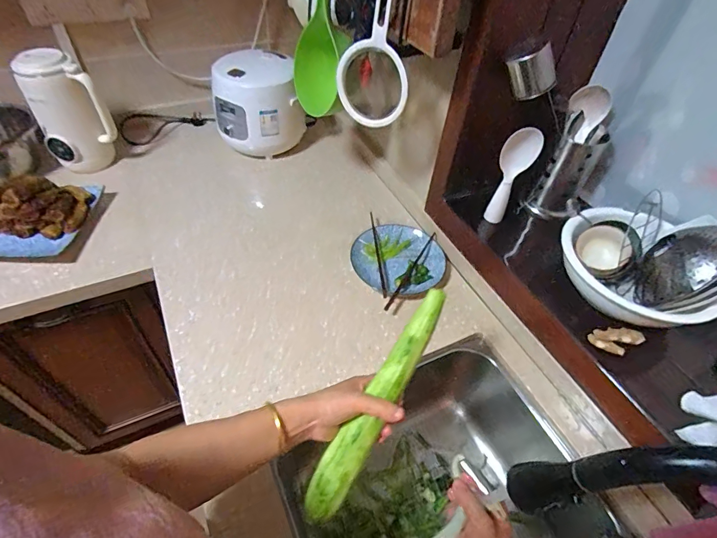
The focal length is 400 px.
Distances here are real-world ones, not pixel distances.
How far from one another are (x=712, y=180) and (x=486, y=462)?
24.88 inches

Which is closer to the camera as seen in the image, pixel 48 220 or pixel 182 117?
pixel 48 220

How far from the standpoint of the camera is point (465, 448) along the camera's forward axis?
0.836 metres

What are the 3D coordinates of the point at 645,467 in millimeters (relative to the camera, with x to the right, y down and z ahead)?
(226, 157, 319)

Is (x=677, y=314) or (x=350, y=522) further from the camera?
(x=350, y=522)

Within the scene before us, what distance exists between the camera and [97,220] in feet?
2.795

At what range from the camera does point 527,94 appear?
64.3 cm

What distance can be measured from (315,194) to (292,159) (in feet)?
0.577

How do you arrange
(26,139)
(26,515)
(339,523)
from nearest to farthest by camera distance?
1. (26,515)
2. (339,523)
3. (26,139)

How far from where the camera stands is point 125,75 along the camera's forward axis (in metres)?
1.034

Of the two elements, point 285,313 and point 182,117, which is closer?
point 285,313

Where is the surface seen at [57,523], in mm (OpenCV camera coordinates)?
(-166, 140, 223)

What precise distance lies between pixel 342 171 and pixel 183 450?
78.3 centimetres

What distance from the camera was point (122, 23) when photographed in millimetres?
920

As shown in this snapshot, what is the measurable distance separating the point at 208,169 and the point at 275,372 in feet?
2.055

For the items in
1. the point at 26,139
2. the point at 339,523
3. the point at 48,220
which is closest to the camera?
the point at 339,523

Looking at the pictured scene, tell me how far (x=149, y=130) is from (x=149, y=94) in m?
0.109

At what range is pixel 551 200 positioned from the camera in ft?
2.653

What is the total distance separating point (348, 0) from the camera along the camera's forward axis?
0.688 m

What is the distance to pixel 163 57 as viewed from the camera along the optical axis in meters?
1.021

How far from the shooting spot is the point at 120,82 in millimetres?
1052

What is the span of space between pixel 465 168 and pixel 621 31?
33.5 centimetres

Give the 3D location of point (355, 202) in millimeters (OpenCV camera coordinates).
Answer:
(-8, -159, 963)
